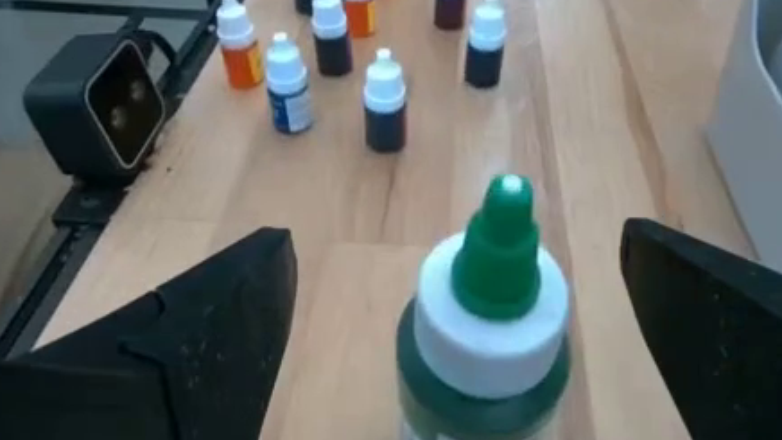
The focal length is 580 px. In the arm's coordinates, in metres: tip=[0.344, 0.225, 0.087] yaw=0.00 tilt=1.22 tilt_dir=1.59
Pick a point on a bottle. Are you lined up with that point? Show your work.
Bottle: pixel (492, 318)
Going straight down, the gripper lands at: (462, 239)
Gap right in the picture ~ 0.003 m
Gap up in the picture ~ -0.018 m
Picture right, in the arm's axes = (cos(yaw), sin(yaw)) = (cos(0.00), sin(0.00)) = (1.000, 0.000)
Picture up, in the arm's axes = (-sin(yaw), cos(yaw)) = (0.000, 1.000)
Move = gap right * picture right + gap up * picture up = 0.003 * (1.000, 0.000) + (-0.018) * (0.000, 1.000) = (0.003, -0.018) m
Target = tip + move = (0.344, 0.225) + (0.003, -0.018) = (0.347, 0.207) m
Length of the move = sqrt(0.003**2 + (-0.018)**2) = 0.018 m
Lined up (within 0.02 m)? 0.018 < 0.02, so yes
